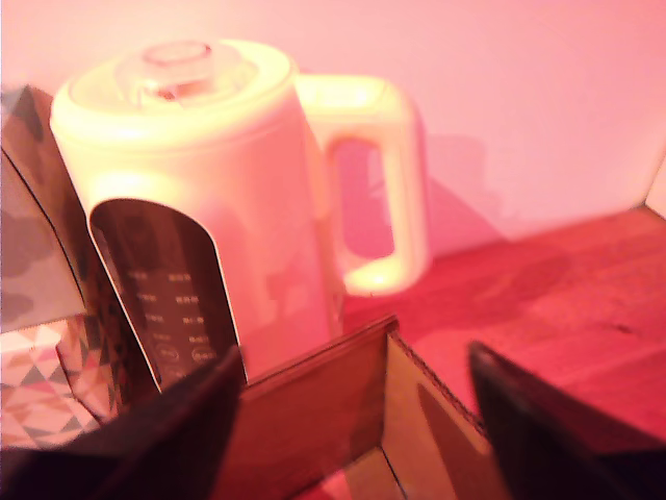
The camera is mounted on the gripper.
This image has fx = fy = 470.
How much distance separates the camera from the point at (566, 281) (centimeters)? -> 48.5 cm
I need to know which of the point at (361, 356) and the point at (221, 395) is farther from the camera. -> The point at (361, 356)
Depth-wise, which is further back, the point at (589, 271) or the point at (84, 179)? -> The point at (589, 271)
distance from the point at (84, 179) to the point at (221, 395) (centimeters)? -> 18.3 cm
